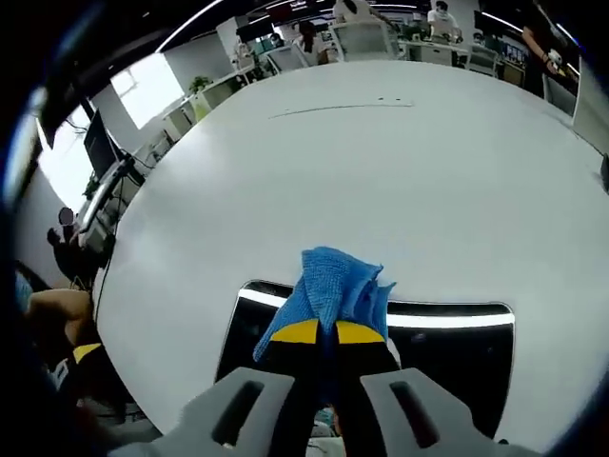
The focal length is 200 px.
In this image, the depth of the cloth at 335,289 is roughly 4.3 in.
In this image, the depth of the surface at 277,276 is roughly 6.7 in.
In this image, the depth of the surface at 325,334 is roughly 3.8 in.
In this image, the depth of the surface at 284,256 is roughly 7.1 in.
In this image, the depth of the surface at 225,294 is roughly 6.7 in.
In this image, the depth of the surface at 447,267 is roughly 5.3 in.
